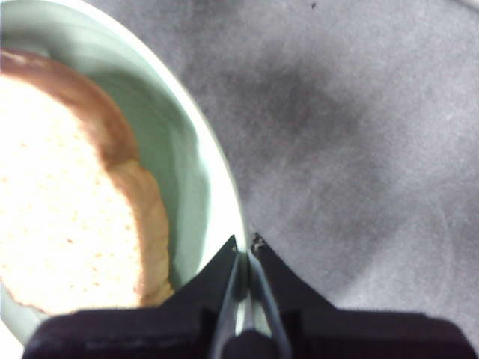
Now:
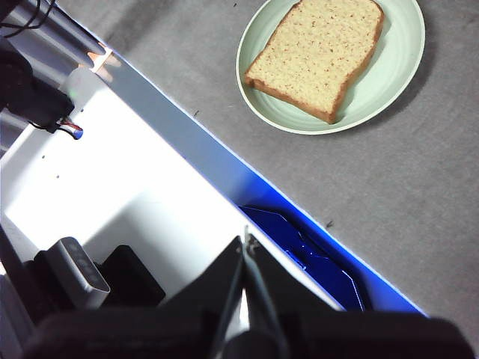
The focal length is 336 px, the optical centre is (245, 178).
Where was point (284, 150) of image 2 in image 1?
out of view
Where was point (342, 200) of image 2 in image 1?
out of view
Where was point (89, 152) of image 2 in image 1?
out of view
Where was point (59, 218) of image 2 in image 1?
out of view
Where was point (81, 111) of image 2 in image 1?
out of view
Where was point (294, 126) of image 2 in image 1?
hidden
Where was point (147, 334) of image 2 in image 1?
on the gripper
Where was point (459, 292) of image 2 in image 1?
out of view
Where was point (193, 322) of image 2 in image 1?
on the gripper
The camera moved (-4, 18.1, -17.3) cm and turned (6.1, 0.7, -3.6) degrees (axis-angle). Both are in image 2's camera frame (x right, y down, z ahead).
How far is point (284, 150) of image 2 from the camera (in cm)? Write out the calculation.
Same point in image 1: out of view, so can't triangulate
Estimated depth: about 37.9 cm
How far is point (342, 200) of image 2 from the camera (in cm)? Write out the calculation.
Same point in image 1: out of view, so can't triangulate
Estimated depth: about 34.2 cm
